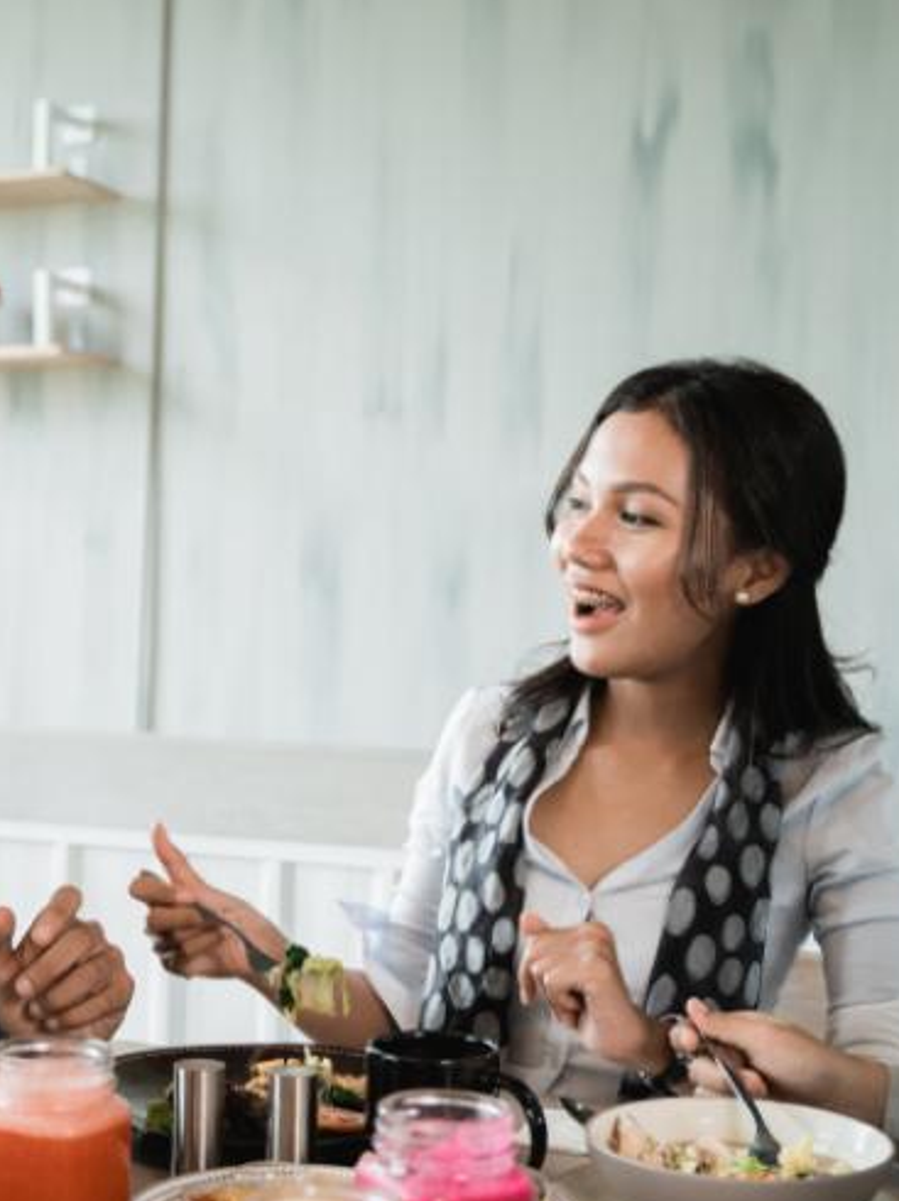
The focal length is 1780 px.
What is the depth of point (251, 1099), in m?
1.60
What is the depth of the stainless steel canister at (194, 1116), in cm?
139.6
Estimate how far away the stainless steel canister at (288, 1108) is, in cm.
138.9
